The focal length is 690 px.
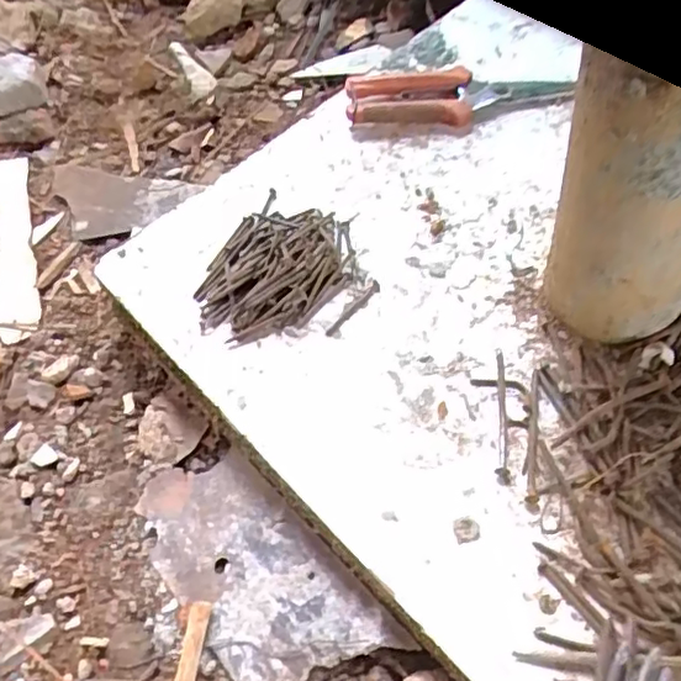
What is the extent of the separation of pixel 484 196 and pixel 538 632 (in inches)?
10.82

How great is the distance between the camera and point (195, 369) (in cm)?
43.5

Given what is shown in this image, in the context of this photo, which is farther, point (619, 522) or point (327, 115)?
point (327, 115)

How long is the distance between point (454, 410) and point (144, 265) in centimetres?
23.7

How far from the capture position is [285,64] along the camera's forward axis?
676 mm

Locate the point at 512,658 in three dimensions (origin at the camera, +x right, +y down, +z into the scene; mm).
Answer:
(78, 145, 315)

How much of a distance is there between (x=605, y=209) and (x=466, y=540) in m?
0.175

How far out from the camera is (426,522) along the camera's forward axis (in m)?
0.359

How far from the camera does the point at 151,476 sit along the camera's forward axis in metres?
0.444

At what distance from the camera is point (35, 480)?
467mm

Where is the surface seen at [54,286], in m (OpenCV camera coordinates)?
(-0.237, -0.044, 0.574)

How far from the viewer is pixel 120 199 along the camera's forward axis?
0.610 metres

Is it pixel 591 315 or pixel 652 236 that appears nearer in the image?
pixel 652 236

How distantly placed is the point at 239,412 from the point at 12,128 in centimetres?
45.6

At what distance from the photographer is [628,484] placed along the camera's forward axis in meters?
0.349

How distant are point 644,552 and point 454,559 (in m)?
0.092

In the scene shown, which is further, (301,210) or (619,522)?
(301,210)

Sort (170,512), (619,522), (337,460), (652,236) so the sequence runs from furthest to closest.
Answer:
(170,512) → (337,460) → (619,522) → (652,236)

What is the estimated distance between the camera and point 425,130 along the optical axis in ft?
1.656

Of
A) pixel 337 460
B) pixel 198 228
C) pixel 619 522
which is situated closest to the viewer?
pixel 619 522

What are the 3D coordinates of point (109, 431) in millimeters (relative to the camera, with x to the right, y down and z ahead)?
(-161, 63, 482)

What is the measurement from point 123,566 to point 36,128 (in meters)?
0.464

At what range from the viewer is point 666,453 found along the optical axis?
353mm
